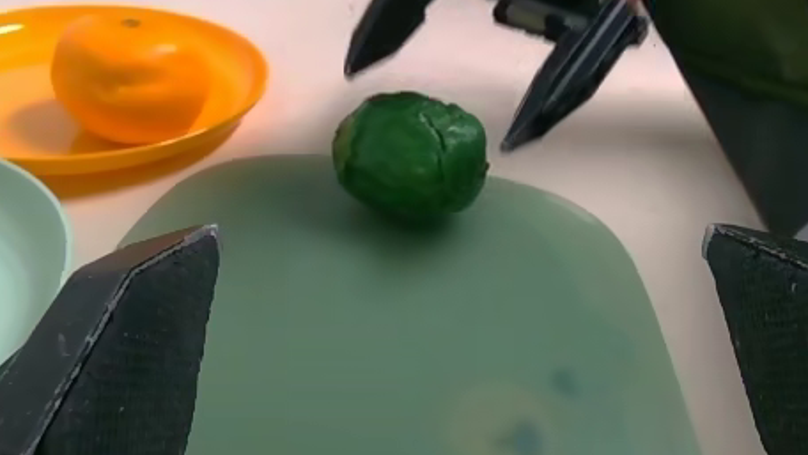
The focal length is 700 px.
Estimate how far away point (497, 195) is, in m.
0.325
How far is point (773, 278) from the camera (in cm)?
8.4
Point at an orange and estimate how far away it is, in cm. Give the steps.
Pixel: (130, 75)
Endpoints: (52, 79), (209, 79)
Apparent size = 209 − 52 = 157 px
Real size ≈ 6.9 cm
Distance = focal length × real size / apparent size = 700 × 6.9 / 157 = 30.8 cm
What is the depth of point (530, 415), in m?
0.220
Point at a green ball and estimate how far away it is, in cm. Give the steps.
Pixel: (410, 151)
Endpoints: (337, 132), (484, 181)
Apparent size = √((484 − 337)² + (181 − 132)²) = 155 px
Real size ≈ 6.2 cm
Distance = focal length × real size / apparent size = 700 × 6.2 / 155 = 28.0 cm
